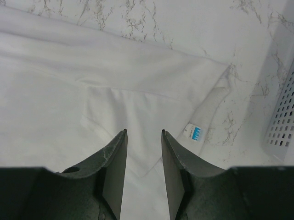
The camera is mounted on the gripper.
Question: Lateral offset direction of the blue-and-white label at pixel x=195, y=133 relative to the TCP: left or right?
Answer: right

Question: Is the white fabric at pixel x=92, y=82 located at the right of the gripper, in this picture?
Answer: no

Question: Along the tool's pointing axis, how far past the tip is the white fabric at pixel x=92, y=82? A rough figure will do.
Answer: roughly 15 centimetres

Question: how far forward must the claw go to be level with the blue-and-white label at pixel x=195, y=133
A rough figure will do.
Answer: roughly 8 centimetres

